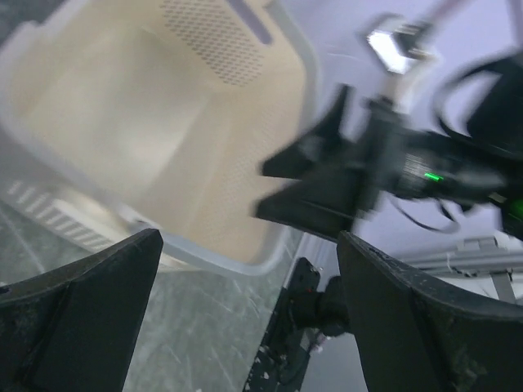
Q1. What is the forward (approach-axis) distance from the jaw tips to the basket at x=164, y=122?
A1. I'd say 32.2cm.

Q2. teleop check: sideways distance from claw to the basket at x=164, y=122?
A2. Maybe 15.3cm to the left.

